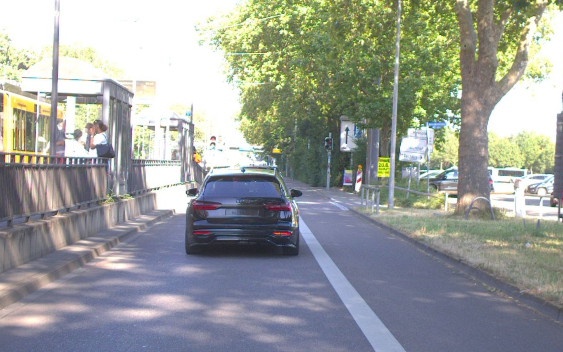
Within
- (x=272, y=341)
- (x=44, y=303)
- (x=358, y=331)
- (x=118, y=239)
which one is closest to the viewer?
(x=272, y=341)

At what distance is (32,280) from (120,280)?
1.95 metres

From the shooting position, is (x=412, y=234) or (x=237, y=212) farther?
(x=412, y=234)

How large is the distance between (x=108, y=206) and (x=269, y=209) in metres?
6.01

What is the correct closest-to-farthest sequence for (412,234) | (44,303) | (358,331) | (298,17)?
(358,331), (44,303), (412,234), (298,17)

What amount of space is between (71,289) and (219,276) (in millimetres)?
2826

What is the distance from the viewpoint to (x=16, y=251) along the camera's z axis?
56.5 ft

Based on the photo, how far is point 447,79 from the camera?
61.3 metres

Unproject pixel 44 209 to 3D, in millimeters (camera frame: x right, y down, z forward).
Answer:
(-3380, 477, 20193)

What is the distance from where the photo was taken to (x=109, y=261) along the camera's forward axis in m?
21.0

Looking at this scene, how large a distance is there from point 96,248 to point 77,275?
353 cm

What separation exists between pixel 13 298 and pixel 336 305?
3384 mm

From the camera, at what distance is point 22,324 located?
12.8m

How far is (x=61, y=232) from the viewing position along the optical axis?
20.8 m

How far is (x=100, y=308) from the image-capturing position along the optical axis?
14.3 metres

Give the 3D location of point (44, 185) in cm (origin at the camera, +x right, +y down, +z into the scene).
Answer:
(-336, 14, 2007)

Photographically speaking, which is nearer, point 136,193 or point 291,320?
point 291,320

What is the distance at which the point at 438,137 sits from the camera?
58502 millimetres

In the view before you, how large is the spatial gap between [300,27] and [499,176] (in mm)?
41473

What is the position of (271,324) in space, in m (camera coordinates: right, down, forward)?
(-0.09, 1.37, 13.14)

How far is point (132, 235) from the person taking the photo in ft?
88.3

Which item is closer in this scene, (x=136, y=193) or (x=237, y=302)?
(x=237, y=302)

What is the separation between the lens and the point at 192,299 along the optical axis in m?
15.5
